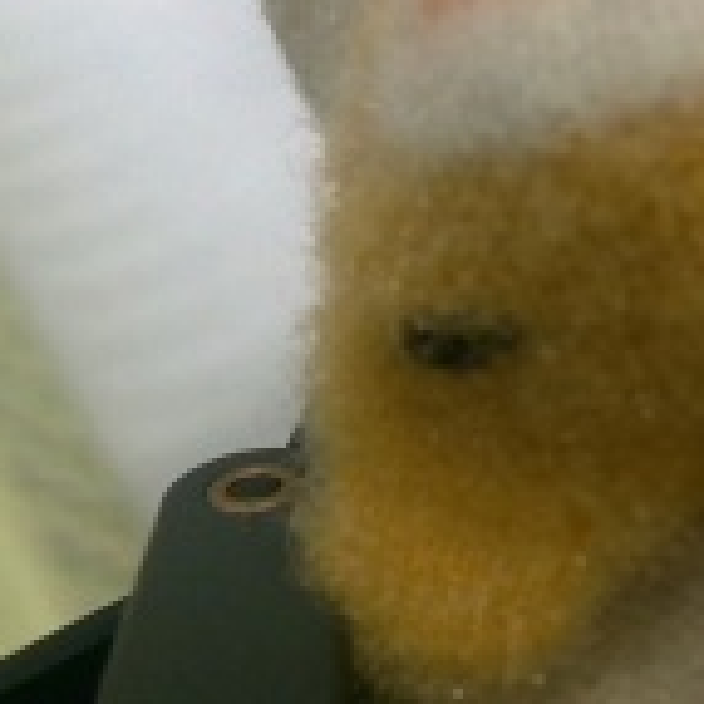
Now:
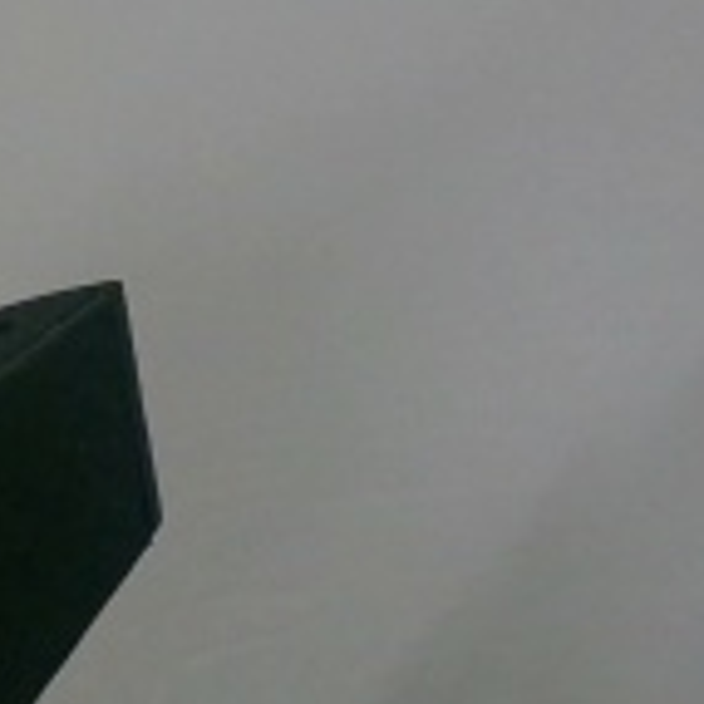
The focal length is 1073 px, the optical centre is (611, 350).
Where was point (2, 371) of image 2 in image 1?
on the gripper
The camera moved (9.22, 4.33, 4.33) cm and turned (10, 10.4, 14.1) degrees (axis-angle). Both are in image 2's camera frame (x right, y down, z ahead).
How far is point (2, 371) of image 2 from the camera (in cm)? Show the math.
Same point in image 1: it moves with the camera, so can't triangulate
Depth: about 7.4 cm
